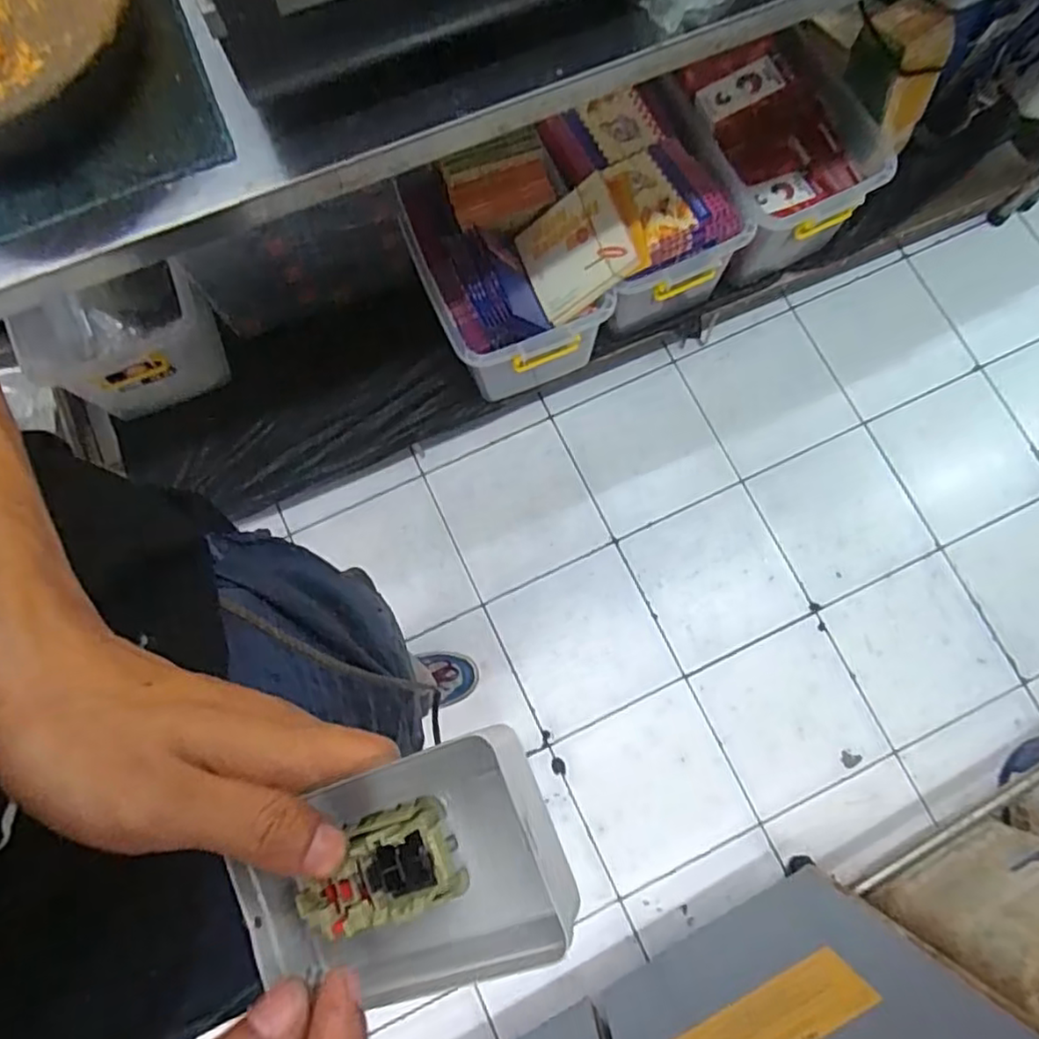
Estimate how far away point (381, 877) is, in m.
0.194
